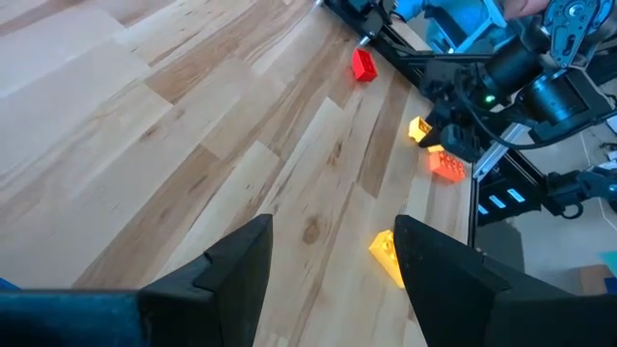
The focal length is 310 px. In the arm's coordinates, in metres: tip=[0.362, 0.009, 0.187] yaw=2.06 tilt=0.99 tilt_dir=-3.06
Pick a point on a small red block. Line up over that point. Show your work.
Small red block: pixel (362, 63)
Spot straight below the gripper: (201, 302)
Offset right in the picture ~ 0.185 m
Offset up in the picture ~ 0.371 m
Picture right, in the arm's axes = (cos(yaw), sin(yaw)) = (cos(2.06), sin(2.06)) = (-0.470, 0.883)
Picture up, in the arm's axes = (-sin(yaw), cos(yaw)) = (-0.883, -0.470)
Move = offset right * picture right + offset up * picture up = 0.185 * (-0.470, 0.883) + 0.371 * (-0.883, -0.470) = (-0.415, -0.011) m
New position = tip + move = (0.362, 0.009) + (-0.415, -0.011) = (-0.053, -0.002) m
Distance to move = sqrt((-0.415)**2 + (-0.011)**2) = 0.415 m
Lined up before the move (within 0.02 m)? 0.415 >= 0.02, so no
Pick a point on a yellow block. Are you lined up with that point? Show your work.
Yellow block: pixel (382, 246)
Spot straight below the gripper: (201, 302)
Offset right in the picture ~ 0.193 m
Offset up in the picture ~ 0.075 m
Picture right, in the arm's axes = (cos(yaw), sin(yaw)) = (cos(2.06), sin(2.06)) = (-0.470, 0.883)
Picture up, in the arm's axes = (-sin(yaw), cos(yaw)) = (-0.883, -0.470)
Move = offset right * picture right + offset up * picture up = 0.193 * (-0.470, 0.883) + 0.075 * (-0.883, -0.470) = (-0.157, 0.135) m
New position = tip + move = (0.362, 0.009) + (-0.157, 0.135) = (0.205, 0.144) m
Distance to move = sqrt((-0.157)**2 + 0.135**2) = 0.207 m
Lined up (within 0.02 m)? 0.207 >= 0.02, so no
